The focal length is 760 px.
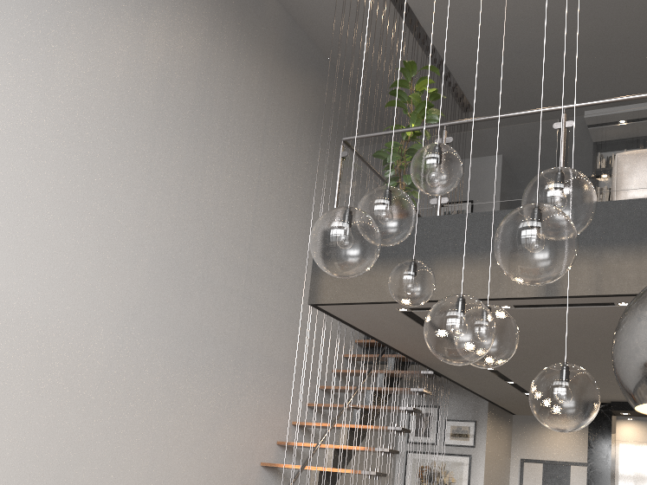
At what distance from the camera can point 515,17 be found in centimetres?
755

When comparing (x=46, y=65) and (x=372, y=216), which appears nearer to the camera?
(x=372, y=216)

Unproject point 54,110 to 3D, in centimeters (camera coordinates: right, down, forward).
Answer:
(-175, -85, 513)

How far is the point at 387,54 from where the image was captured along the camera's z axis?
839 centimetres

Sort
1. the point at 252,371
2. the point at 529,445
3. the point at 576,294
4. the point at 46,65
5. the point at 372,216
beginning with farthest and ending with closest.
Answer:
the point at 529,445 → the point at 252,371 → the point at 46,65 → the point at 576,294 → the point at 372,216

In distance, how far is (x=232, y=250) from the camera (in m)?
6.74

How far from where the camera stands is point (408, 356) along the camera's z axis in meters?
6.97

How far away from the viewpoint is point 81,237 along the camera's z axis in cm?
523

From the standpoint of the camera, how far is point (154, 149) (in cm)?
596

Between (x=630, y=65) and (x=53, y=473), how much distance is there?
22.2 feet

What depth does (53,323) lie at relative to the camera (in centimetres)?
494

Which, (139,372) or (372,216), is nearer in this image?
(372,216)

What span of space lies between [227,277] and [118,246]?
52.0 inches

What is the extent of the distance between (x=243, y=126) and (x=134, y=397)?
9.00ft

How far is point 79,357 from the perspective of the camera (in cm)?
510

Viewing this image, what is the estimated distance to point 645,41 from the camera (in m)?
7.65

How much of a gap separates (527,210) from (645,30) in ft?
20.5

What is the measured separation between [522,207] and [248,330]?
494 cm

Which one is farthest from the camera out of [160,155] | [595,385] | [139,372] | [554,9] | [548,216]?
[554,9]

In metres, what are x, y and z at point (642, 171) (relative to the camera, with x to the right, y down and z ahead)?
(1.97, -0.43, 4.73)

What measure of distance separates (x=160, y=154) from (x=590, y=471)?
5.78 metres

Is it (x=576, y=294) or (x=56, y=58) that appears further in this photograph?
(x=56, y=58)

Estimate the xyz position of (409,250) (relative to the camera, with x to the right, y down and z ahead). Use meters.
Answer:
(0.59, 0.06, 5.23)
